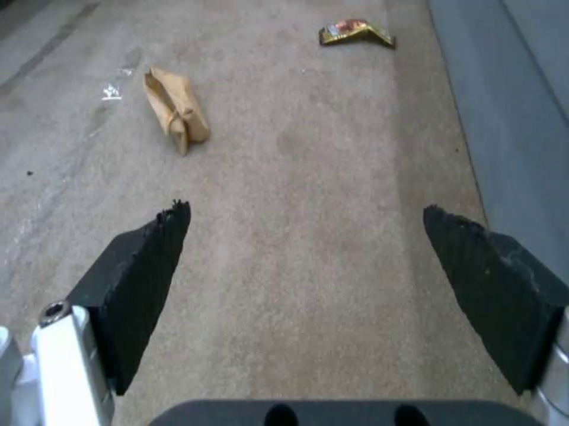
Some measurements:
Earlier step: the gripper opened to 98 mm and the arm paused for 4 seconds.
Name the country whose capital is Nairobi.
Kenya

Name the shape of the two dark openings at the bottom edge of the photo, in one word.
Round

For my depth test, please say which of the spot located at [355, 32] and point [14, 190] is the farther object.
the spot located at [355, 32]

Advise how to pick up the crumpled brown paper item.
Gently, with a light pinch

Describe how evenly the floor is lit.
The floor is lit by soft, fairly even light without harsh shadows.

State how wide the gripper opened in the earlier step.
The gripper opened to 98 mm.

